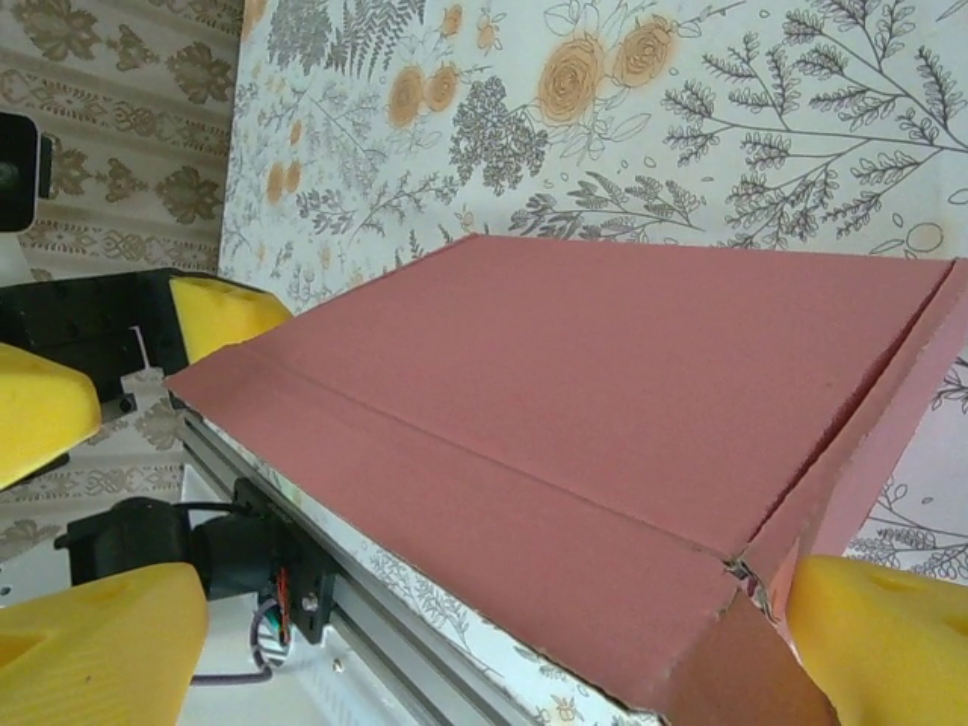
| L/R of the paper box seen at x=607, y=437 w.r.t. gripper | right |
| forward fingertip travel left to the paper box (inches) | 1 |
